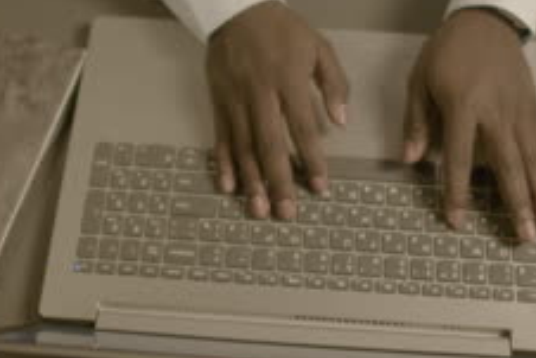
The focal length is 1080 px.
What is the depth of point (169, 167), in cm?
75.6
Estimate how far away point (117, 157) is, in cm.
75.9
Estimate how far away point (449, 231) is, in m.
0.727
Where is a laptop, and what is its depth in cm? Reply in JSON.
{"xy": [304, 266], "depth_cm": 72.1}
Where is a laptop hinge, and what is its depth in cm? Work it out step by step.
Pixel: (304, 330)
Opposite edges: (96, 321), (508, 344)
Size in pixels = √((508 − 96)² + (344 − 321)²) = 413 px
Actual size ≈ 26.4 cm
Depth = focal length × actual size / size in pixels = 1080 × 26.4 / 413 = 69.0 cm
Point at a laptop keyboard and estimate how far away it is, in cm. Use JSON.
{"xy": [304, 247], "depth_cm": 72.7}
